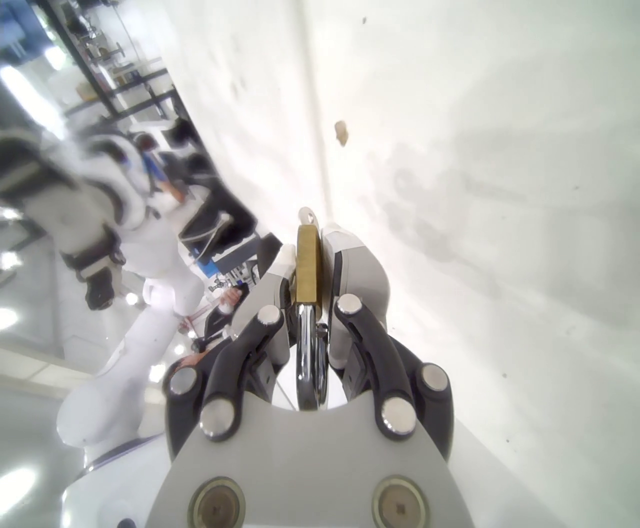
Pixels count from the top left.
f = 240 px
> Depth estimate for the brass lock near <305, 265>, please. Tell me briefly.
9.6 cm, roughly.
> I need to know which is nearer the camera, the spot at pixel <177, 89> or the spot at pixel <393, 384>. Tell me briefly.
The spot at pixel <393, 384>.
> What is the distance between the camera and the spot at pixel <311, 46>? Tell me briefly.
Maybe 11.6 cm.
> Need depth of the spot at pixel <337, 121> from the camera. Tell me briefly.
Depth: 13.5 cm.
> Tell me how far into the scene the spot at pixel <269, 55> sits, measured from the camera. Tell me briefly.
14.4 cm from the camera.
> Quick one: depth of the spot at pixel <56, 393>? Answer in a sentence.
Its depth is about 291.8 cm.
